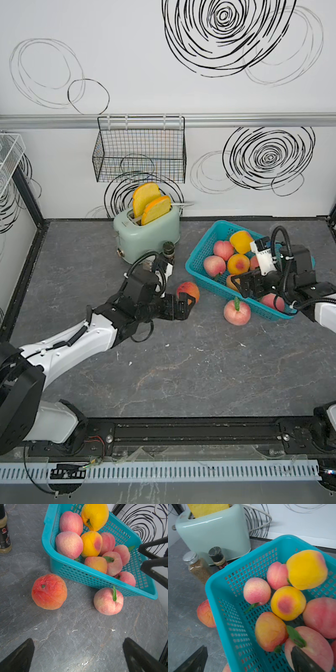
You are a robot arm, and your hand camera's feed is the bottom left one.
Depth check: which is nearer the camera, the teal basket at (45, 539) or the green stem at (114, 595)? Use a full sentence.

For the teal basket at (45, 539) versus the green stem at (114, 595), closer to the camera is the teal basket.

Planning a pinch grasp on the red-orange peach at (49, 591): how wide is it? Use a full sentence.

For the red-orange peach at (49, 591), the width is 6.9 cm.

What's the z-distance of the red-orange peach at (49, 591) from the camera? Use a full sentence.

Seen from the camera, the red-orange peach at (49, 591) lies at a depth of 17.2 cm.

